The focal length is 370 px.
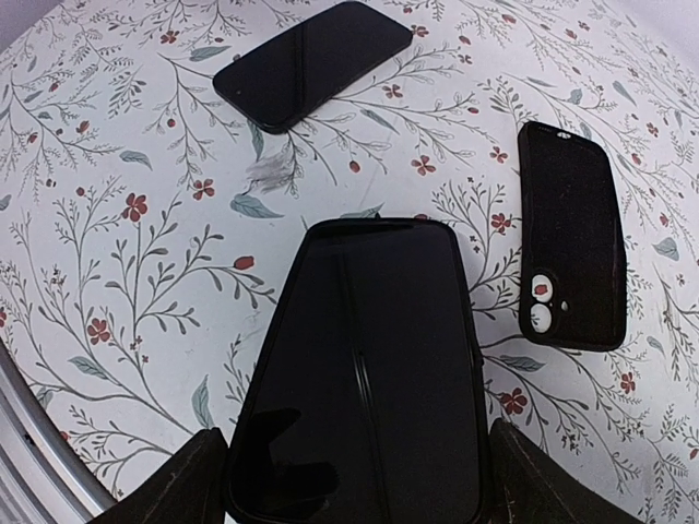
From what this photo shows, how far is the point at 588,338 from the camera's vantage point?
7.20 inches

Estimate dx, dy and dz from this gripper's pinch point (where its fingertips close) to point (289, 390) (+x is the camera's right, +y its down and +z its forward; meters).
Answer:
(-0.020, -0.013, 0.014)

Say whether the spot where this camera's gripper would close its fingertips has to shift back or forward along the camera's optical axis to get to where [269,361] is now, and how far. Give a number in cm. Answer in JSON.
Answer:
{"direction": "forward", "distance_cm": 2.3}

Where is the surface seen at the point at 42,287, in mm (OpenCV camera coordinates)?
(-196, 17, 180)

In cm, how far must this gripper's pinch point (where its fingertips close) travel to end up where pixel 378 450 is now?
0.6

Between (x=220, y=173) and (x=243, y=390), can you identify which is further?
(x=220, y=173)

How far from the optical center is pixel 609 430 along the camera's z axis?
173mm

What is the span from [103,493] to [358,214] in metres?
0.218

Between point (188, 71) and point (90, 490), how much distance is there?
11.26 inches

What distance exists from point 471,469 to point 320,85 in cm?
22.6

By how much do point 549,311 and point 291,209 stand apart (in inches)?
6.27

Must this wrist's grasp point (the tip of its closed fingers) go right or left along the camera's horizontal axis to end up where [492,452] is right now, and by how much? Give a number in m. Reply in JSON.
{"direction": "right", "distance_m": 0.035}

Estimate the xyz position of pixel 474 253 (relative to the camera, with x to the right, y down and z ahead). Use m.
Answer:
(0.069, -0.004, 0.203)

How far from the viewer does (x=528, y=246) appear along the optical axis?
0.662 ft

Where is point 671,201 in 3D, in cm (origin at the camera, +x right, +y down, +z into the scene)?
(26.8, -4.9, 22.9)

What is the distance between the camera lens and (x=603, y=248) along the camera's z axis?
0.651ft

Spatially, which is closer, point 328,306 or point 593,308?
point 328,306

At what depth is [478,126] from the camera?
232 mm

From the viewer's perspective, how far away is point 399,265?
167mm

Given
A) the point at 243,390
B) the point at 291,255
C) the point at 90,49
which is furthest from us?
the point at 90,49

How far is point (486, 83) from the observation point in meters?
0.246

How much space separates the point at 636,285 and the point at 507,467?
0.693ft

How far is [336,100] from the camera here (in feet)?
0.756

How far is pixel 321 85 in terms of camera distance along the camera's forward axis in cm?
22.5

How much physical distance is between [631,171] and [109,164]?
386 mm

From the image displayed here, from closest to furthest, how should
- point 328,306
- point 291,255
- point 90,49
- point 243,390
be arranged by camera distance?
1. point 328,306
2. point 243,390
3. point 291,255
4. point 90,49
